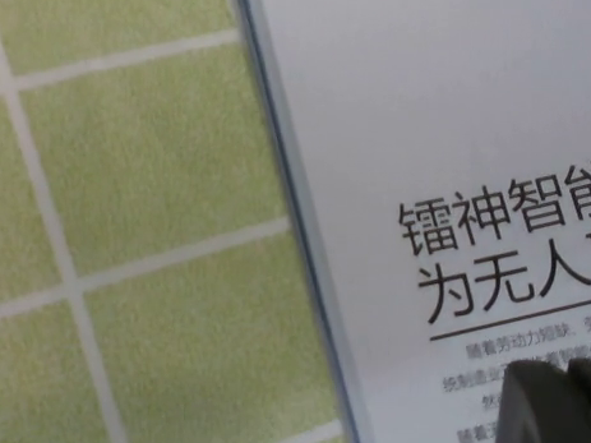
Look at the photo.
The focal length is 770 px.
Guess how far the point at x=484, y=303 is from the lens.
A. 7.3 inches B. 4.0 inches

A.

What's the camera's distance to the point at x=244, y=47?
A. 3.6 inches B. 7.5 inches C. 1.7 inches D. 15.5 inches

B.

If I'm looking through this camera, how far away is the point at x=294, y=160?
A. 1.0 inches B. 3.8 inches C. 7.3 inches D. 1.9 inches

C.

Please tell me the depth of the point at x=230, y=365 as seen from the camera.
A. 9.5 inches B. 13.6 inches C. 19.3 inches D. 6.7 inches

D.

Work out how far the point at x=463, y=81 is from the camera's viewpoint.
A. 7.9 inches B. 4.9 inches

A.

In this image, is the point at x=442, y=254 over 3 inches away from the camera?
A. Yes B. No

A.

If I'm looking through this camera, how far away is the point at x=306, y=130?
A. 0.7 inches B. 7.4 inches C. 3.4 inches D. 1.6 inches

B.

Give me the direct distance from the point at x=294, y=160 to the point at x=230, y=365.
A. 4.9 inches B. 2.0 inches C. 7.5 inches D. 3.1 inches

B.

